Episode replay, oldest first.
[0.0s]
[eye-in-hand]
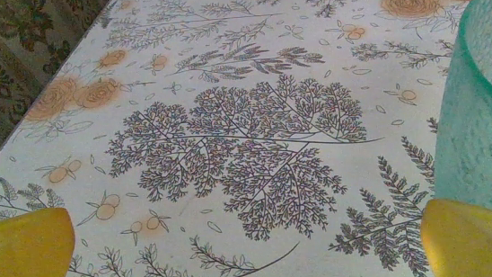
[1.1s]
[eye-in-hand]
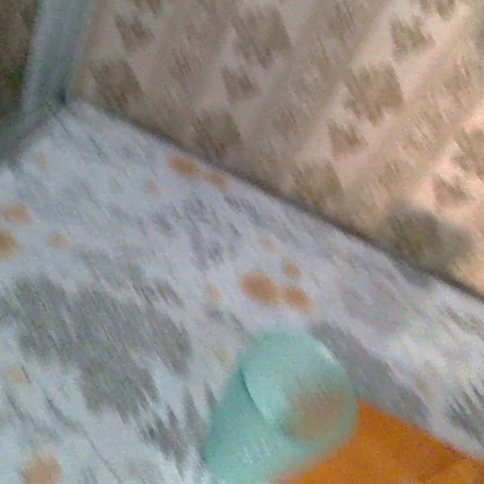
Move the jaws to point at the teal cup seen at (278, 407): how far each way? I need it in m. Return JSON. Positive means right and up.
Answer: {"right_m": 0.032, "up_m": -0.217}
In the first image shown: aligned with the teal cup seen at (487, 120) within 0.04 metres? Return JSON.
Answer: {"estimate": false}
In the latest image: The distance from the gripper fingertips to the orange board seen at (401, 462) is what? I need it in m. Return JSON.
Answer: {"estimate_m": 0.371}
